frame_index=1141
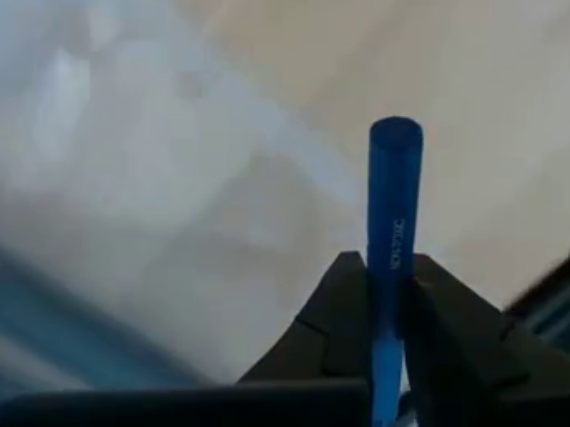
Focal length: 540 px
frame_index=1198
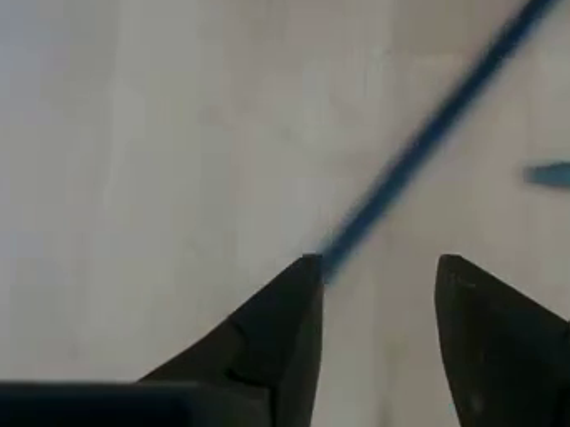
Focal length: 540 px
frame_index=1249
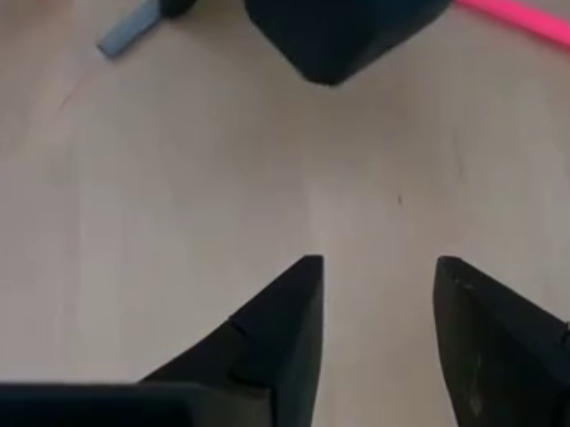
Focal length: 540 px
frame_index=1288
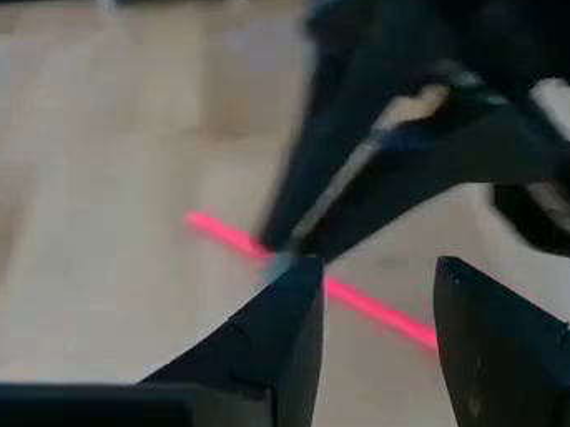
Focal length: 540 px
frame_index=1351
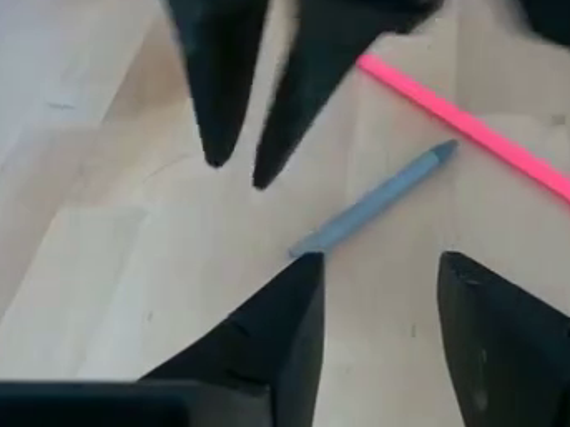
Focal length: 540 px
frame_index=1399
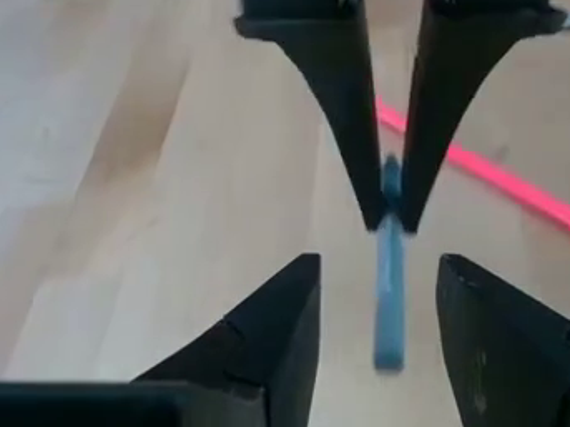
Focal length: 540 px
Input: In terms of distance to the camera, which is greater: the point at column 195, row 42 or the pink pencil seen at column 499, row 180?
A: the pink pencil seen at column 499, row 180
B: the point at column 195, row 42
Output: B
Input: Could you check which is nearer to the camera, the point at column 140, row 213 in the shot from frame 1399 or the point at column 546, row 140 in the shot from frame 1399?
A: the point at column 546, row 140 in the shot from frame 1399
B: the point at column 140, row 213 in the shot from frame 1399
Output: A
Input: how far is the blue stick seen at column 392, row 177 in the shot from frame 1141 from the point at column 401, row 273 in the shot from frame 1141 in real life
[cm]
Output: 1.9 cm
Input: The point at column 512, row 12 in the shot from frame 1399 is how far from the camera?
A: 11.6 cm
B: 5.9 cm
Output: A
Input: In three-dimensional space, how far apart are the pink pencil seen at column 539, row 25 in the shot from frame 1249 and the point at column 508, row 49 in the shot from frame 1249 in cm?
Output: 1.4 cm
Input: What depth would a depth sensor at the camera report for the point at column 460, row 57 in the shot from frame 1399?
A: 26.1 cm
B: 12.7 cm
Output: B
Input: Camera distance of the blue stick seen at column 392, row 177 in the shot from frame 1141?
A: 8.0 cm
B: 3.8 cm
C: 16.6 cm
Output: A
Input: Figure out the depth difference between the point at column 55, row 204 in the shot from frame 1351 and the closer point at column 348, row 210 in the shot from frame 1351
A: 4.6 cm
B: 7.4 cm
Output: A
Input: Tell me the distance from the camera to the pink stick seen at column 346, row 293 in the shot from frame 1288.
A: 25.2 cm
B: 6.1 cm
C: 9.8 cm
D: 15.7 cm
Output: A
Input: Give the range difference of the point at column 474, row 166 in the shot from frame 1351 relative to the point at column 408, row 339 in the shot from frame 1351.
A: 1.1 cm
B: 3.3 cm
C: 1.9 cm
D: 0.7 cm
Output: B
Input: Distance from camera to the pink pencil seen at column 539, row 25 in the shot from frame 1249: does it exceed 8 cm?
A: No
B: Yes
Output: B
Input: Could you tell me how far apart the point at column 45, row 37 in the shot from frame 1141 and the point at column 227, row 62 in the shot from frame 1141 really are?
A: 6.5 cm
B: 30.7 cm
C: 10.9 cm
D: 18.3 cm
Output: A
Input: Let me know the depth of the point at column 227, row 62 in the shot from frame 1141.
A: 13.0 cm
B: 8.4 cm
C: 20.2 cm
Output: C
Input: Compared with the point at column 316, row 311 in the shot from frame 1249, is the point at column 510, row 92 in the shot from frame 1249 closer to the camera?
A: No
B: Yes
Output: A
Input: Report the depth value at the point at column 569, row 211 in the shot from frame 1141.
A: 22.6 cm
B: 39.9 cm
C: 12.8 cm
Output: A
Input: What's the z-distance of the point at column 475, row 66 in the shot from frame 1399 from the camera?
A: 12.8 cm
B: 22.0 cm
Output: A
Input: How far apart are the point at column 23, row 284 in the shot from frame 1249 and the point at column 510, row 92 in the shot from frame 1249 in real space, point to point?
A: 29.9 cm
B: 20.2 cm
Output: B
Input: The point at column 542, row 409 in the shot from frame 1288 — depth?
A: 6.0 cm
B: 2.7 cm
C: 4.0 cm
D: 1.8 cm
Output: A
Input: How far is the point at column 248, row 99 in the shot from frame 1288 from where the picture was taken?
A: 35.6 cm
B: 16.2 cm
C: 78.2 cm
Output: A
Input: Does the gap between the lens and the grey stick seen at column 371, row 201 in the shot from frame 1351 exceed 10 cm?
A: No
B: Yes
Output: B
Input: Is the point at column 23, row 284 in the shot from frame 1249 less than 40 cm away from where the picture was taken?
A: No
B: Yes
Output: B
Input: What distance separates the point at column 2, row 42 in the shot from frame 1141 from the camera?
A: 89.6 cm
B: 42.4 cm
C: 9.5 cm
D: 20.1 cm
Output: D
